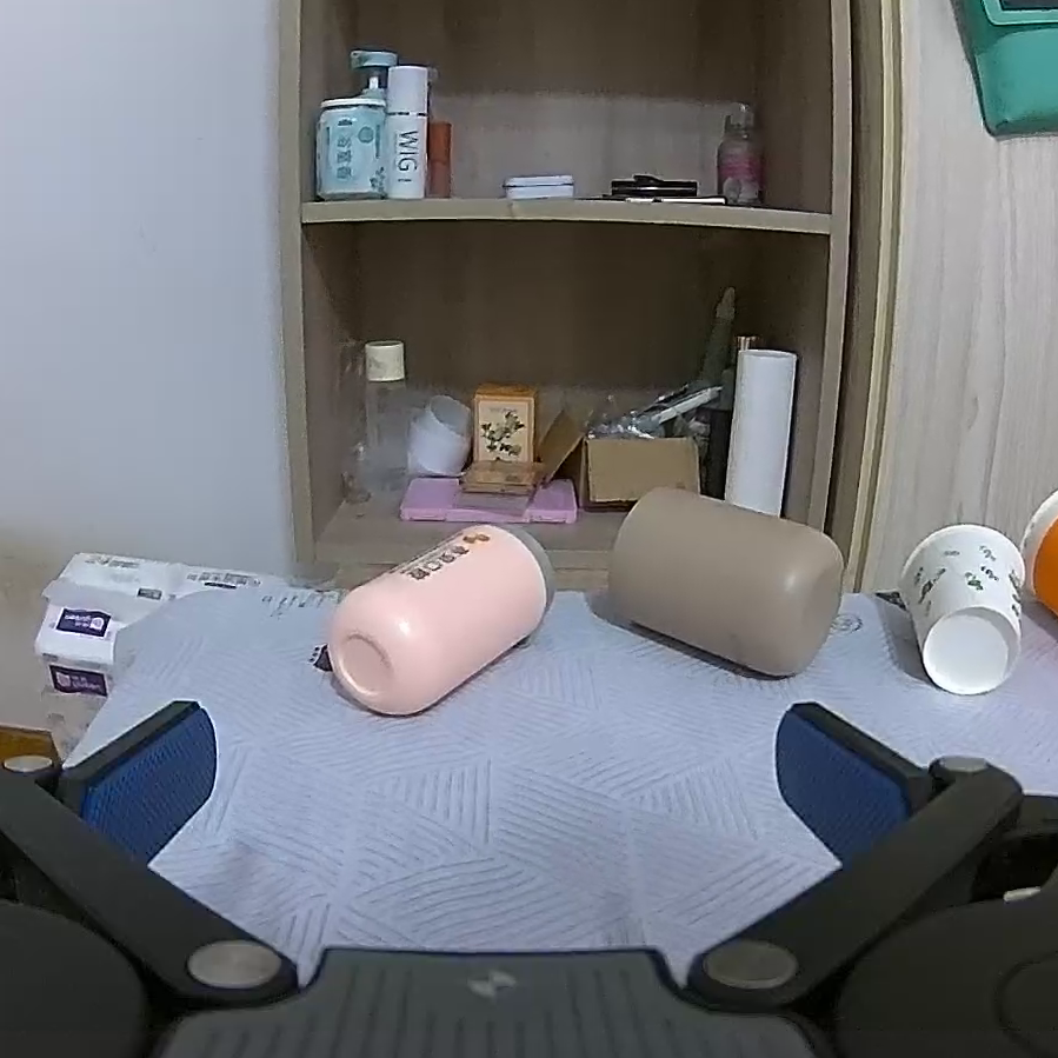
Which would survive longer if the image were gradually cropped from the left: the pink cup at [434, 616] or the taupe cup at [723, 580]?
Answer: the taupe cup
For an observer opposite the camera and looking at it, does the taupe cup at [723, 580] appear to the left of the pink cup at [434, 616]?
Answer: yes
